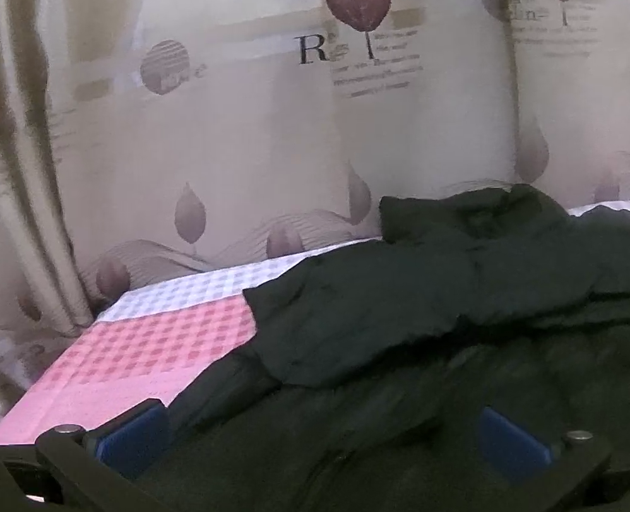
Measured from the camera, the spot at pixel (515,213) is 55.3cm away.
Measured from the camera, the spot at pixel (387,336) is 34.2cm away.
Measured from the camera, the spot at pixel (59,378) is 48.0cm away.
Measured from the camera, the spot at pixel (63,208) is 62.5cm away.
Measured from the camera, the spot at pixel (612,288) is 32.7cm away.
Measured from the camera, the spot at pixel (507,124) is 60.5cm away.
